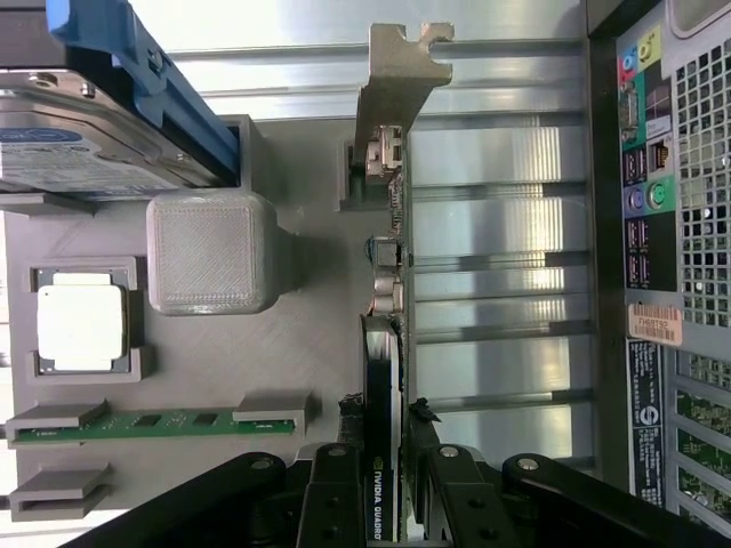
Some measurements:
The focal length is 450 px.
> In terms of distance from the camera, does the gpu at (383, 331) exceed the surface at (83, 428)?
No.
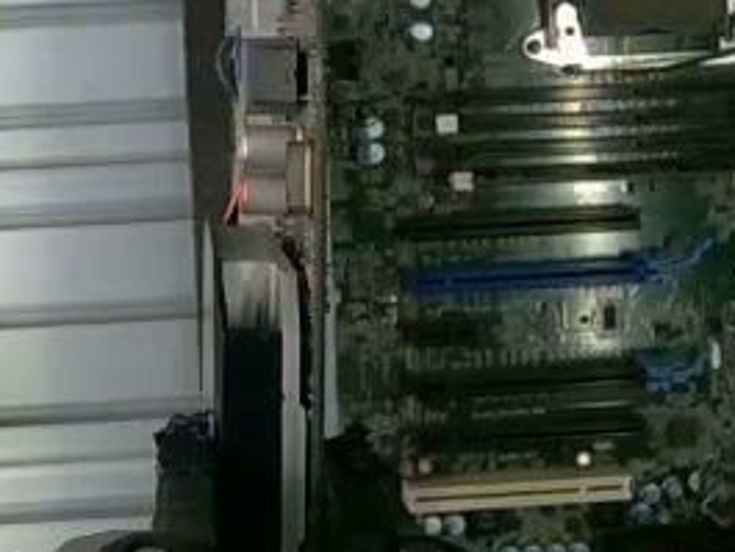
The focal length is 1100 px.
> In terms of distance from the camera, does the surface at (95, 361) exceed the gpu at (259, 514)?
Yes.
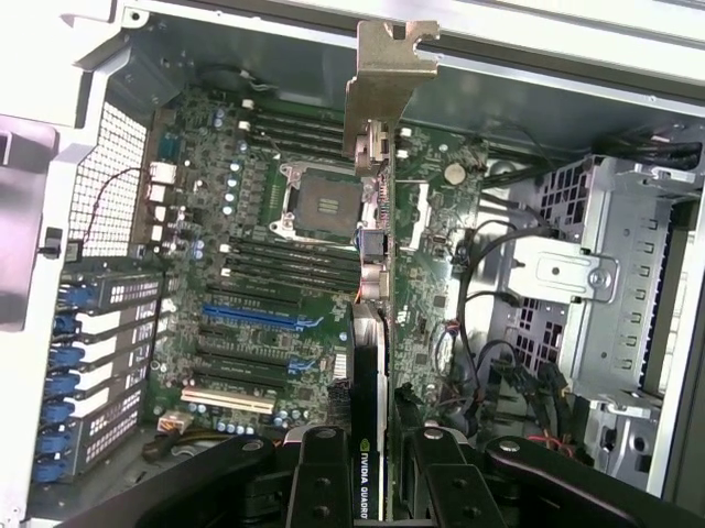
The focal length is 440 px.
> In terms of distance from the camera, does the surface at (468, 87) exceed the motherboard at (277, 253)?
No.
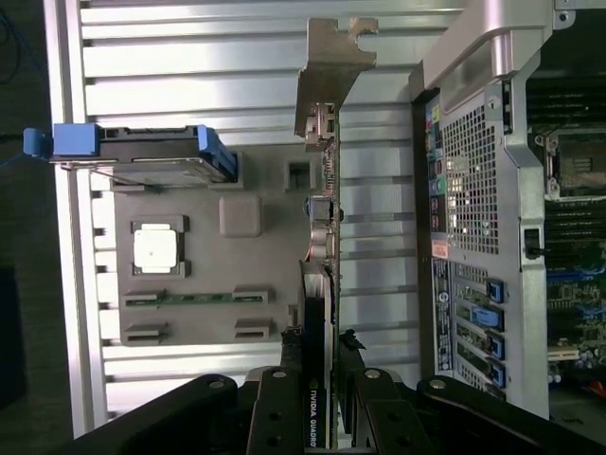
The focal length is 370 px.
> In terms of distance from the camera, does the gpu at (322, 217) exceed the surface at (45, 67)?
No.
